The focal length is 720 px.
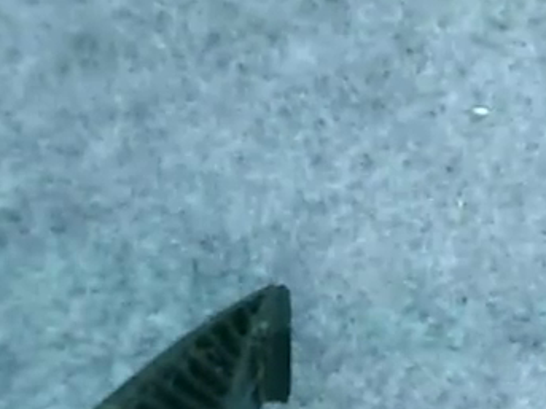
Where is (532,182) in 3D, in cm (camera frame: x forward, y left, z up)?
(11.9, -4.4, 0.4)

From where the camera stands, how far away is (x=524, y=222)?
0.392 feet

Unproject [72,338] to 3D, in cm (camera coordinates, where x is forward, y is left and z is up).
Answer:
(11.7, 3.1, -2.1)

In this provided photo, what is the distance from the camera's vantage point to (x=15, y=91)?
11.3 cm

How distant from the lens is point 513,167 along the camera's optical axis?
119 mm

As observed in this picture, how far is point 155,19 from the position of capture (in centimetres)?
11.3

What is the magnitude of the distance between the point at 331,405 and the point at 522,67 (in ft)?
0.21

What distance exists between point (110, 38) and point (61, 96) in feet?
0.04

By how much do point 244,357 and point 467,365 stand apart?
0.04 metres

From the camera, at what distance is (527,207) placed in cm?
11.9

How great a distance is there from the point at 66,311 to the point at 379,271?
5.0cm

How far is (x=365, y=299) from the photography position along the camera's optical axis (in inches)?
4.69

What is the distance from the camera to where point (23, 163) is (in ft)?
0.38

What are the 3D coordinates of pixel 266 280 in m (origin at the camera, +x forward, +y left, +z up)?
(0.118, 0.001, -0.012)

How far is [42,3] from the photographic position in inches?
4.42

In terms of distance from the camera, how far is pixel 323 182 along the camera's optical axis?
4.61 inches

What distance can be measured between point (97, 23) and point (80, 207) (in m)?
0.03

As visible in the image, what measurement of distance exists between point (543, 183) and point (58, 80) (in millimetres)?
81
